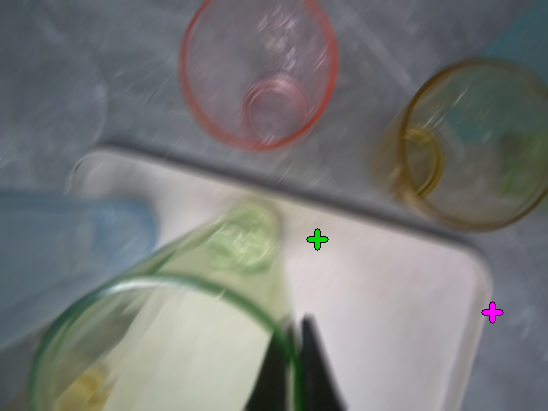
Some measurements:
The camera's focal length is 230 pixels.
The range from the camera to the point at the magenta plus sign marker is 20.0 cm.
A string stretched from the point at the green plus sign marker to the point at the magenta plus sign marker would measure 17.3 cm.
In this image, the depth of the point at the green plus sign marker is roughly 21.0 cm.
